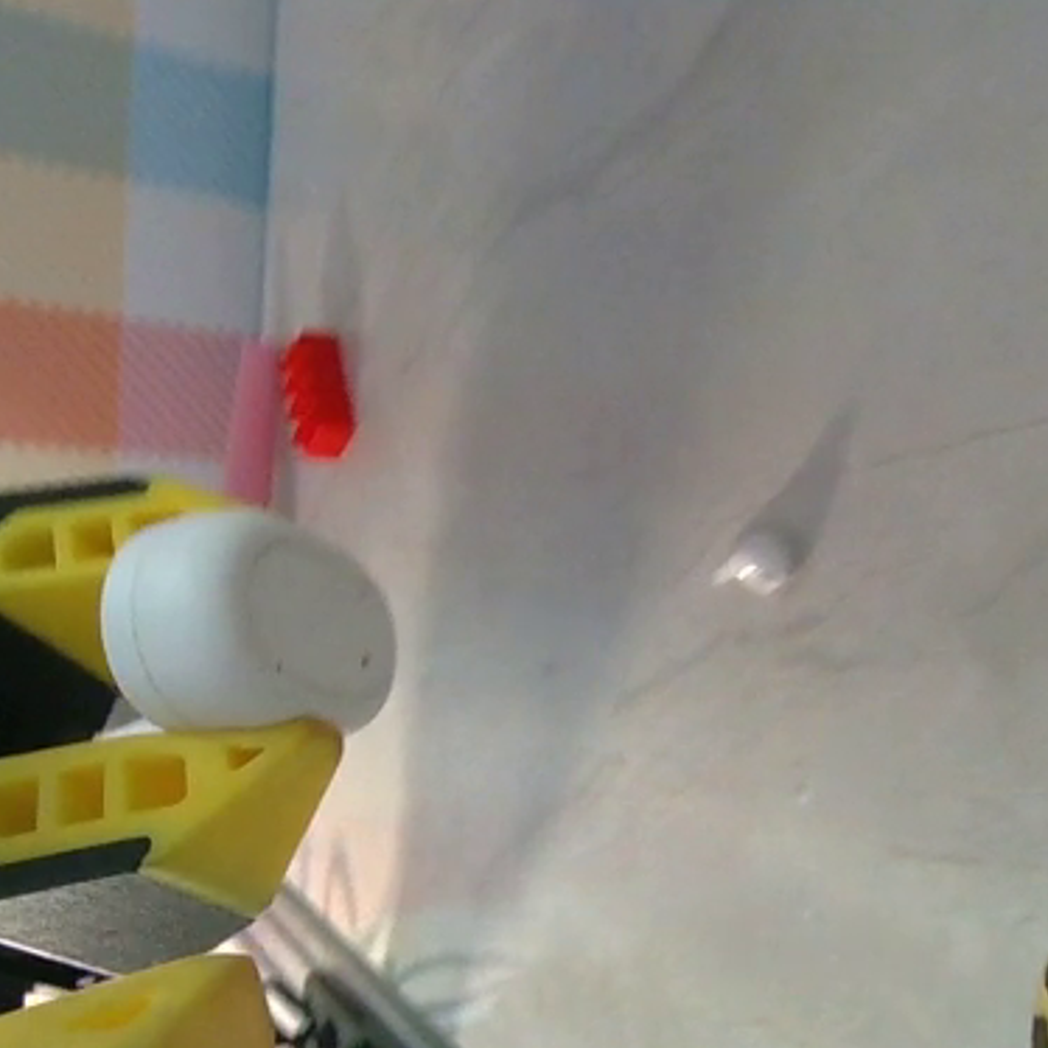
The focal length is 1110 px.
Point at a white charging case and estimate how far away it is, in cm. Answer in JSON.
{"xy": [242, 620], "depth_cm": 18.3}
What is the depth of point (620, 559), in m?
0.377
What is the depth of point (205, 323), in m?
0.739
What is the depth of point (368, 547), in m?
0.558
